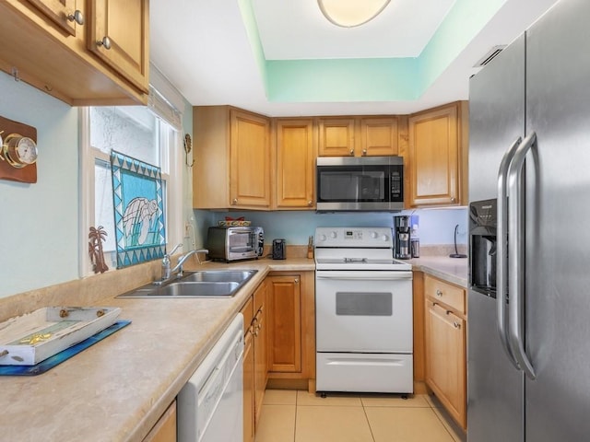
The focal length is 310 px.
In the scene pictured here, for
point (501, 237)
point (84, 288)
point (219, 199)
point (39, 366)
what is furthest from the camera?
point (219, 199)

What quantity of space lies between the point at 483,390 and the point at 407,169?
1.79m

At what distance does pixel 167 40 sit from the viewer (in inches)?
61.2

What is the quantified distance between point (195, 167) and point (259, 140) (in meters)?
0.56

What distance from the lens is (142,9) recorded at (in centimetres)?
107

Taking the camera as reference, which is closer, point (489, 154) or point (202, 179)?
point (489, 154)

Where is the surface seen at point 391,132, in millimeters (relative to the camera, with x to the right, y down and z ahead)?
(808, -746, 2578)

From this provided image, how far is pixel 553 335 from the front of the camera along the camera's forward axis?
773 mm

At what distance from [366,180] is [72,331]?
2.16 m

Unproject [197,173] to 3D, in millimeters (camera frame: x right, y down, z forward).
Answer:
(-770, -376, 2434)

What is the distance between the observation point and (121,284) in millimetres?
1405

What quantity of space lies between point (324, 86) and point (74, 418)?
7.72ft

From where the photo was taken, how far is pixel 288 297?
2285 mm

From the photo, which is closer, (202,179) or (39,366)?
(39,366)

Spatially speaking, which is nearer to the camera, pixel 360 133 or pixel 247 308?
pixel 247 308

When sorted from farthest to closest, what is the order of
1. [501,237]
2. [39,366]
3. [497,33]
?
[497,33]
[501,237]
[39,366]

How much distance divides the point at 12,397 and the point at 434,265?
2160 millimetres

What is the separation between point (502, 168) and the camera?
89cm

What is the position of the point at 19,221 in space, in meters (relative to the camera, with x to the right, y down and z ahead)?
(-0.83, 0.00, 0.93)

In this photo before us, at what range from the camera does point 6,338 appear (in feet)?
2.56

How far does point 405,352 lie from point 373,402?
408 millimetres

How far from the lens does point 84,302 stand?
46.2 inches

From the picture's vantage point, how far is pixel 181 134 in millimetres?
2215
